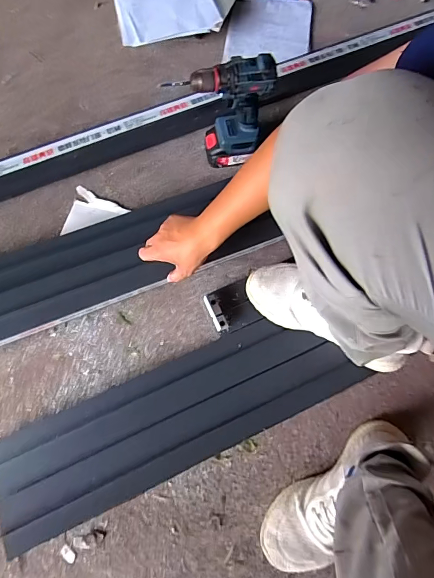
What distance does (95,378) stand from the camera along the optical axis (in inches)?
26.95

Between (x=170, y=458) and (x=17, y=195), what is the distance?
0.584 m

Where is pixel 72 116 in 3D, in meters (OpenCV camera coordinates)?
(-0.342, -0.408, 0.807)

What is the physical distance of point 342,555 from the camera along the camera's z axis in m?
0.522

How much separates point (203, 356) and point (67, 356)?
0.814 ft

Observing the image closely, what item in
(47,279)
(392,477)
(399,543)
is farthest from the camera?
(47,279)

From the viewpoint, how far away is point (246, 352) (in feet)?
2.188

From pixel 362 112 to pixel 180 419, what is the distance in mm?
541

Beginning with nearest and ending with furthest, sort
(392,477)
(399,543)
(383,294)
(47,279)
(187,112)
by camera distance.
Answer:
(383,294) → (399,543) → (392,477) → (47,279) → (187,112)

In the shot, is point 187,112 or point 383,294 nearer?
point 383,294

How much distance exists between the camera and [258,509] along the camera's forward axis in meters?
0.670

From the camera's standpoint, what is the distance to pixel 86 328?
0.698 metres

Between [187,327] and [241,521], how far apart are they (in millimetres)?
314

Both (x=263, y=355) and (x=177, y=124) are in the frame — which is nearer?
(x=263, y=355)

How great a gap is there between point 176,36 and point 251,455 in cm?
88.8

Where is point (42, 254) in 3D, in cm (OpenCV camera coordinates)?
(-32.4, -6.9, 66.5)

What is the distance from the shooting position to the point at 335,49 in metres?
0.803

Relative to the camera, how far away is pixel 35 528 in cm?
58.6

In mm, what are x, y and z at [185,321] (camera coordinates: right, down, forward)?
(-64, 54, 722)

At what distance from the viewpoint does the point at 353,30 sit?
91.1cm

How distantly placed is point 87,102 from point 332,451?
2.885 ft

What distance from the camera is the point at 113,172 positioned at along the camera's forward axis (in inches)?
30.36

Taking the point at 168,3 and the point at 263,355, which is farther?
the point at 168,3
